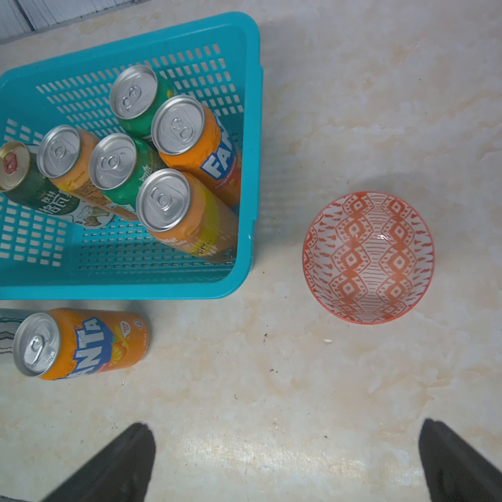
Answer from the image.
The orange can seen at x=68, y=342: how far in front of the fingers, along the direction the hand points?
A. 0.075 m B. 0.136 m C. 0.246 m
B. 0.136 m
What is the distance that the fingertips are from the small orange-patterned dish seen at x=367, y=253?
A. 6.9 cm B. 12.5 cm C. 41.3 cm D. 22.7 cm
D. 22.7 cm
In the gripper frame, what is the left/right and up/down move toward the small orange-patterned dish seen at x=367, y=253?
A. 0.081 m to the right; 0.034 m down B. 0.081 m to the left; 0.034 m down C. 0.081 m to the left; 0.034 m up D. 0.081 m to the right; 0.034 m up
A. 0.081 m to the right; 0.034 m down
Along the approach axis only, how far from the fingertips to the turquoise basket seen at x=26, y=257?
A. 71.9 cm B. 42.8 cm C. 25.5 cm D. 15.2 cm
C. 25.5 cm
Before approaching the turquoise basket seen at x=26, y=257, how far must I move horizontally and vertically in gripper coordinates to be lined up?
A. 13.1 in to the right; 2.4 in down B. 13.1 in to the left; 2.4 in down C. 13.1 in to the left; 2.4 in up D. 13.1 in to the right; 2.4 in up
B. 13.1 in to the left; 2.4 in down
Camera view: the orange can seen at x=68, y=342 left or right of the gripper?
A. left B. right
A. left
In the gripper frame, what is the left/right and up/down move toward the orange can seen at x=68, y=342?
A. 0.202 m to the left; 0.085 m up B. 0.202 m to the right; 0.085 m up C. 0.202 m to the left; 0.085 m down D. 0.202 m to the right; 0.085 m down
C. 0.202 m to the left; 0.085 m down
